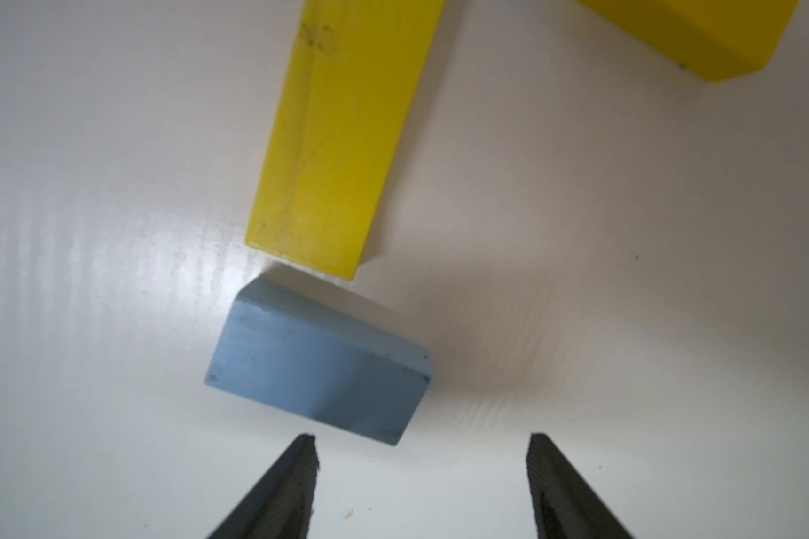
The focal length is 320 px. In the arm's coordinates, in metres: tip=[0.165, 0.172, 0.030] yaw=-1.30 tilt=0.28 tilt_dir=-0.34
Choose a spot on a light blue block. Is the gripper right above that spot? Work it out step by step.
Light blue block: pixel (300, 357)
Spot straight below the gripper: (414, 435)
Gap right in the picture: about -0.033 m
Gap up in the picture: about 0.029 m
Picture right, in the arm's axes = (cos(yaw), sin(yaw)) = (cos(-1.30), sin(-1.30)) = (0.267, -0.964)
Picture up, in the arm's axes = (-sin(yaw), cos(yaw)) = (0.964, 0.267)
Move = gap right * picture right + gap up * picture up = -0.033 * (0.267, -0.964) + 0.029 * (0.964, 0.267) = (0.019, 0.040) m
New position = tip + move = (0.165, 0.172) + (0.019, 0.040) = (0.184, 0.212) m
Length of the move = sqrt(0.019^2 + 0.040^2) = 0.044 m
Lined up (within 0.02 m)? 0.044 >= 0.02, so no
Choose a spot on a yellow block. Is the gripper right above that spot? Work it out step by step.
Yellow block: pixel (363, 42)
Spot straight below the gripper: (414, 435)
Gap right in the picture: about -0.013 m
Gap up in the picture: about 0.105 m
Picture right, in the arm's axes = (cos(yaw), sin(yaw)) = (cos(-1.30), sin(-1.30)) = (0.267, -0.964)
Picture up, in the arm's axes = (-sin(yaw), cos(yaw)) = (0.964, 0.267)
Move = gap right * picture right + gap up * picture up = -0.013 * (0.267, -0.964) + 0.105 * (0.964, 0.267) = (0.098, 0.041) m
New position = tip + move = (0.165, 0.172) + (0.098, 0.041) = (0.263, 0.213) m
Length of the move = sqrt(0.098^2 + 0.041^2) = 0.106 m
Lined up (within 0.02 m)? 0.106 >= 0.02, so no
